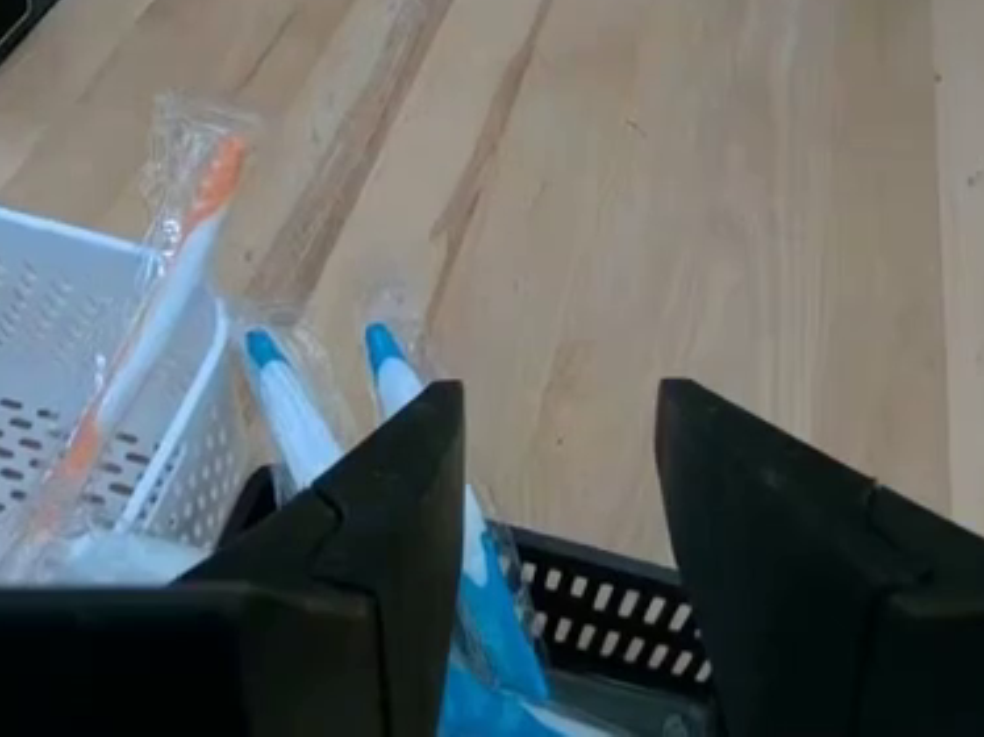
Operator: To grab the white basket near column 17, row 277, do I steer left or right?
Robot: For the white basket, it's left.
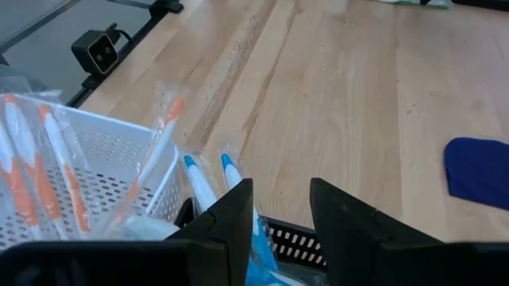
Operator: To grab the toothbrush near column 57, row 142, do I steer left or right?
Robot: For the toothbrush near column 57, row 142, it's left.
